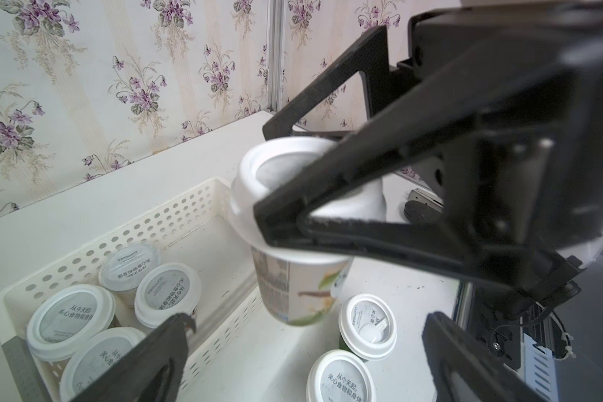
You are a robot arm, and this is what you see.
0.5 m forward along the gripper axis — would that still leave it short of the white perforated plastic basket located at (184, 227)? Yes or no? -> no
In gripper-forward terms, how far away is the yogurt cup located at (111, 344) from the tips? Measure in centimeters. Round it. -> 9 cm more.
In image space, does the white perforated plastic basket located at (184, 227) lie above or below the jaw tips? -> In the picture, the white perforated plastic basket located at (184, 227) is above the jaw tips.
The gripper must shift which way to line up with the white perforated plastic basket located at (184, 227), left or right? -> The white perforated plastic basket located at (184, 227)? left.
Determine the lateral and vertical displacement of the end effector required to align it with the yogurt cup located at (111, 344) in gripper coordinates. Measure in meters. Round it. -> In gripper coordinates, pointing the fingers straight at the yogurt cup located at (111, 344) calls for a shift of 0.20 m to the left and 0.16 m down.
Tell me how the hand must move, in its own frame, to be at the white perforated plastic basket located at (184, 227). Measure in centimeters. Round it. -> The gripper should go 22 cm to the left, 17 cm down and 30 cm forward.
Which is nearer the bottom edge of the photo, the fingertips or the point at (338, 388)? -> The point at (338, 388) is closer to the bottom edge than the fingertips.
